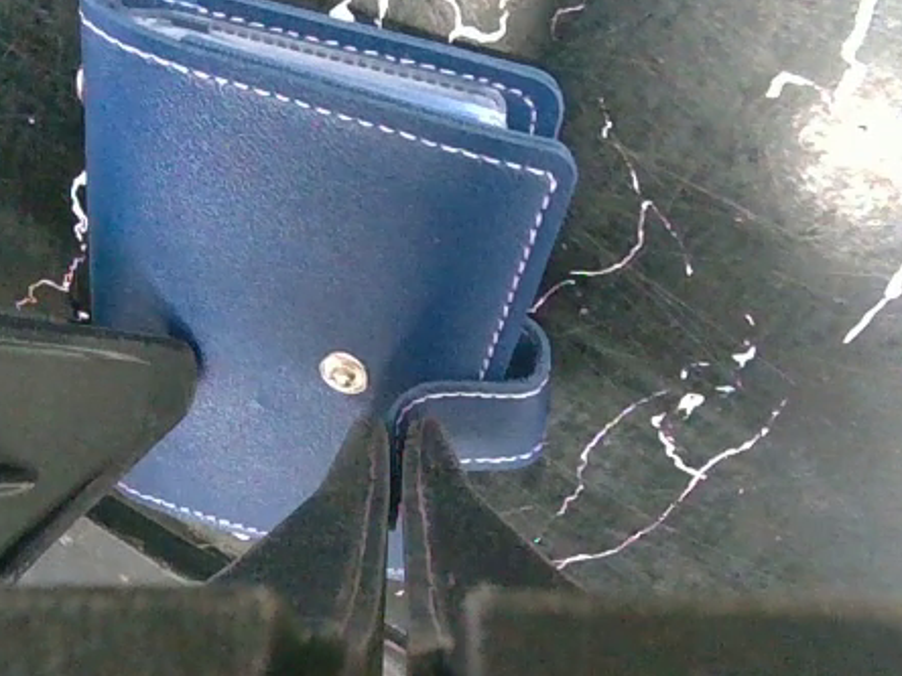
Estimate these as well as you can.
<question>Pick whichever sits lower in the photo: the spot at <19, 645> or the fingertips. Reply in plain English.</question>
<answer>In the photo, the spot at <19, 645> appears lower than the fingertips.</answer>
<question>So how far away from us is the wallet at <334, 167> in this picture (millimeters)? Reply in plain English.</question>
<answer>It's roughly 126 millimetres from the lens.</answer>
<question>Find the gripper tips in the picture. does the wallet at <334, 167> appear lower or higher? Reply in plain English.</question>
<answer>The wallet at <334, 167> is higher in the picture.</answer>
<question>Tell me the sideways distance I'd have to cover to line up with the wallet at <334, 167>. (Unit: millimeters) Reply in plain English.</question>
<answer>From here, 9 millimetres to the left.</answer>
